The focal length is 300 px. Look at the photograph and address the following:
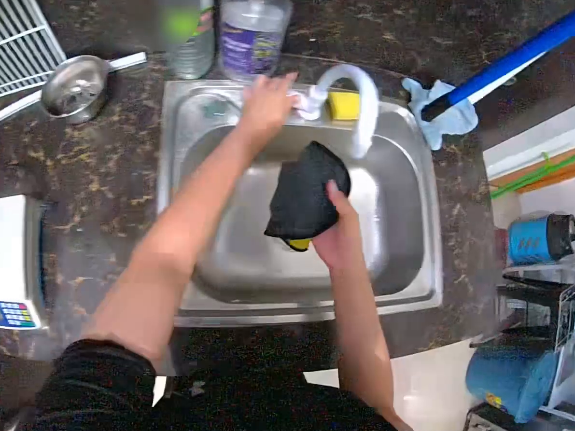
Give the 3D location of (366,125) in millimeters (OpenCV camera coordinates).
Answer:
(84, -93, 292)

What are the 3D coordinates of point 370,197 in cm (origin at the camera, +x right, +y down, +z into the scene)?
(19.8, -4.4, 68.3)

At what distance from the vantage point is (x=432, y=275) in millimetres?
542

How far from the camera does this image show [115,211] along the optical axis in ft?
1.39

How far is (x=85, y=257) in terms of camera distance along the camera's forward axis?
1.305 feet

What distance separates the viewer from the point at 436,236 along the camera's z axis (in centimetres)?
55.5

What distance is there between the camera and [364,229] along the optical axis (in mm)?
697

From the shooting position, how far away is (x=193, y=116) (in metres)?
0.48

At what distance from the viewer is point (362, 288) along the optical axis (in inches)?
14.53

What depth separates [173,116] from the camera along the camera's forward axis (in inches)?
18.49

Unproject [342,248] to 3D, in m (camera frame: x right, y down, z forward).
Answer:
(0.072, 0.042, 0.380)

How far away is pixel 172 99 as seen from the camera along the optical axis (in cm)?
47.5
